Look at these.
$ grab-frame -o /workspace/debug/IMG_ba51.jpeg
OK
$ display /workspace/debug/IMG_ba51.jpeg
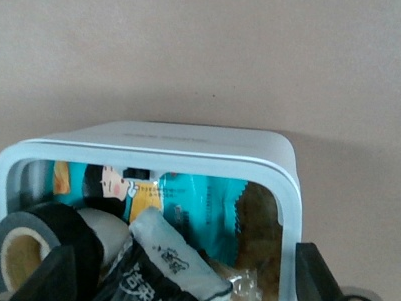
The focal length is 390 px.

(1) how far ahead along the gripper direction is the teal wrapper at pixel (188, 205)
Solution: 2.4 centimeters
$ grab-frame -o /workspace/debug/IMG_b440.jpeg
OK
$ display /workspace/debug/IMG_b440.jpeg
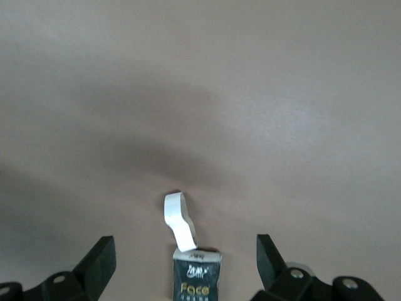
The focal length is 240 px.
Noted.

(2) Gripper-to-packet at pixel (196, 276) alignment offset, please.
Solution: 0.5 centimeters to the right; 8.6 centimeters down
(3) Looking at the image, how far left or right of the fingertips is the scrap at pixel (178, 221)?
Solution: 1.2 centimeters to the left
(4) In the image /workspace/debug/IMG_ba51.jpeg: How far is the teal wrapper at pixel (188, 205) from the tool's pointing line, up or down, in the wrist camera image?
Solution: 1.2 centimeters up
